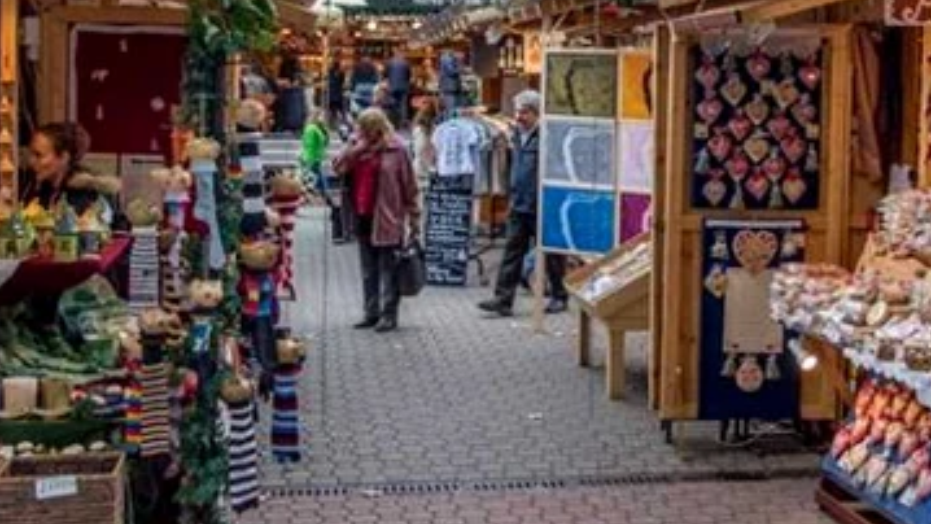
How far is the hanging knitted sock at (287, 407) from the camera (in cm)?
519.9
